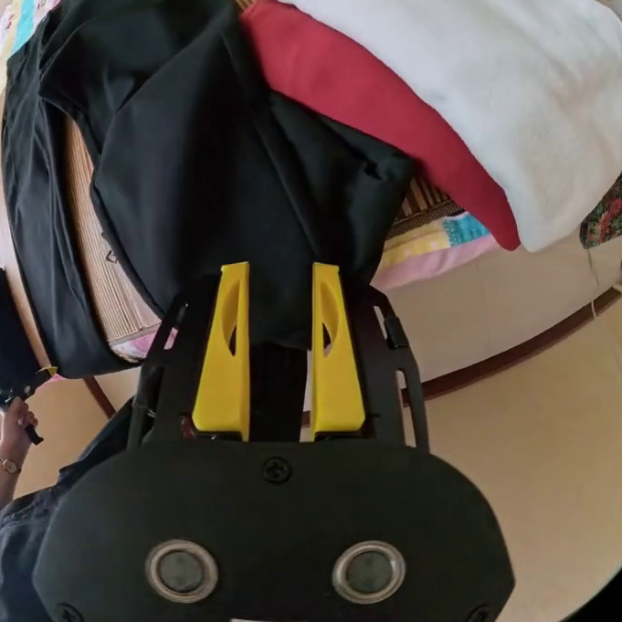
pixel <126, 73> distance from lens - 16 centimeters
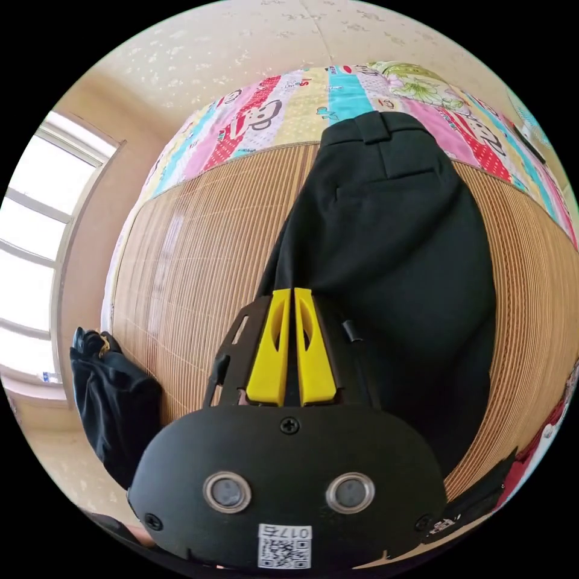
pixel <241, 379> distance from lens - 6 centimeters
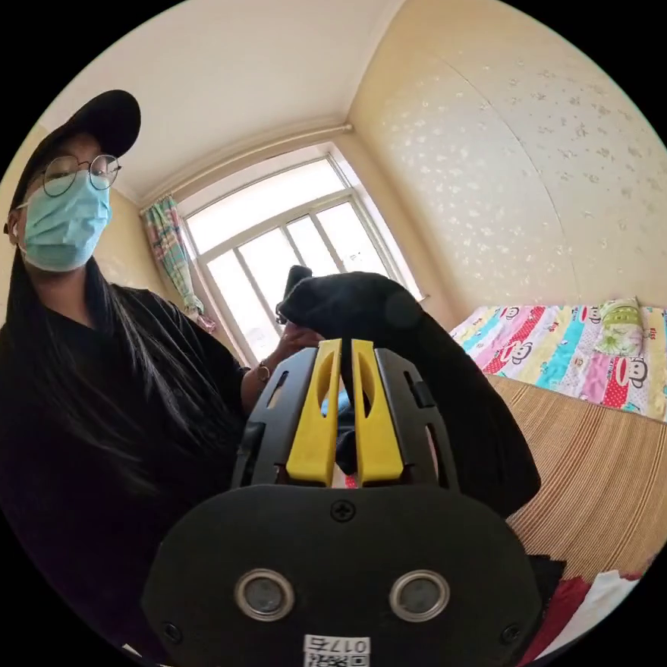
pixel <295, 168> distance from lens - 200 centimeters
